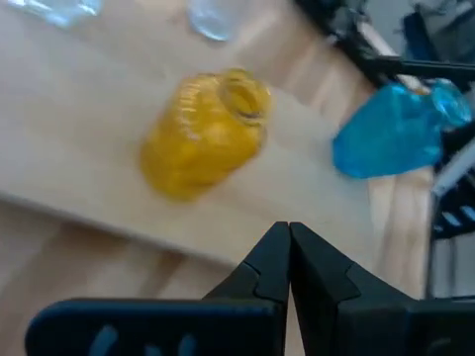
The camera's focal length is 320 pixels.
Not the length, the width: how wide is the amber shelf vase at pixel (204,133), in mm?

58 mm

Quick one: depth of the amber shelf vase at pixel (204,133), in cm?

17.2 cm

